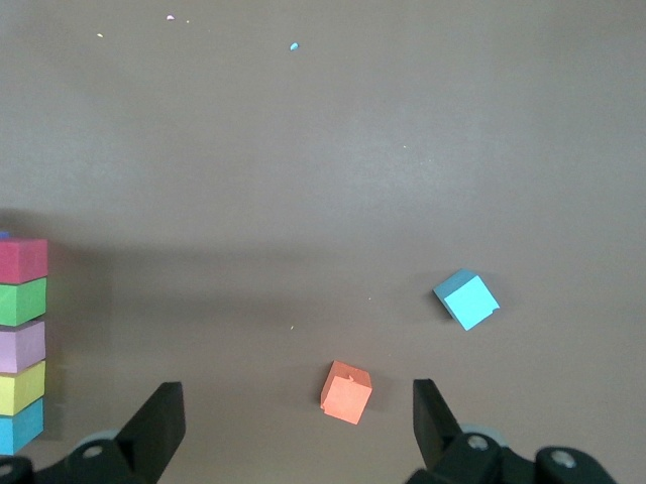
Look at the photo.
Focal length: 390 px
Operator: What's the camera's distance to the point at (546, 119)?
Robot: 58.0cm
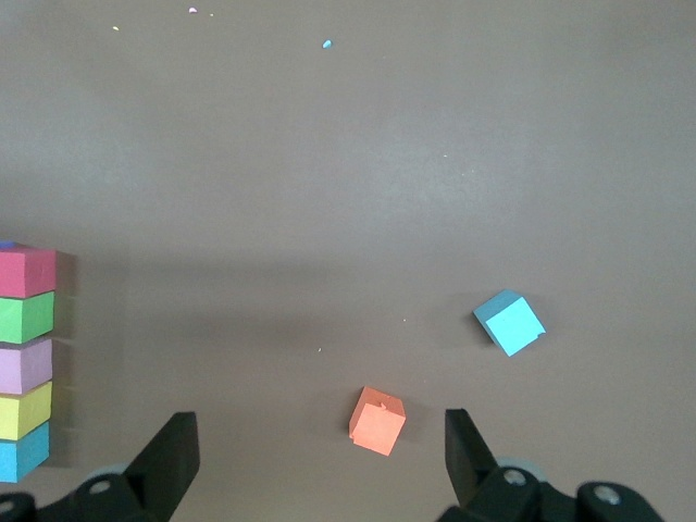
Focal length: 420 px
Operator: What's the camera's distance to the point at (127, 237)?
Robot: 60.3cm
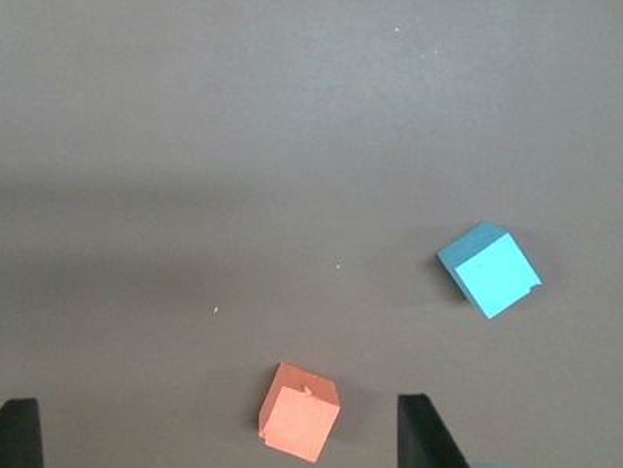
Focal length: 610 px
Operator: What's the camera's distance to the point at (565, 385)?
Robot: 66.5cm
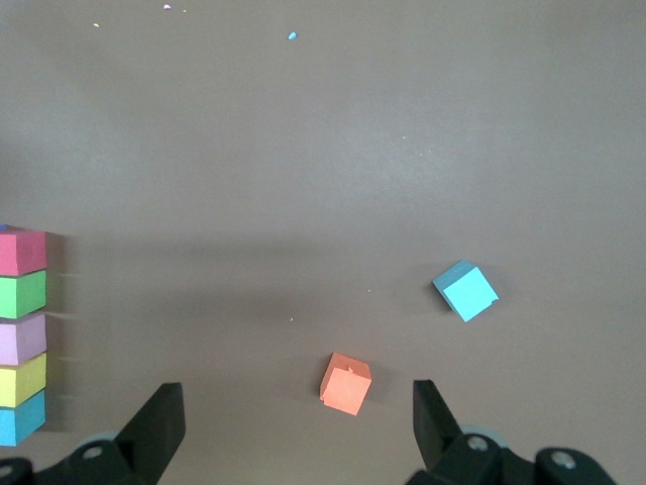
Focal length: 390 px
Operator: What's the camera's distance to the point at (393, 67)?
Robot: 57.1cm
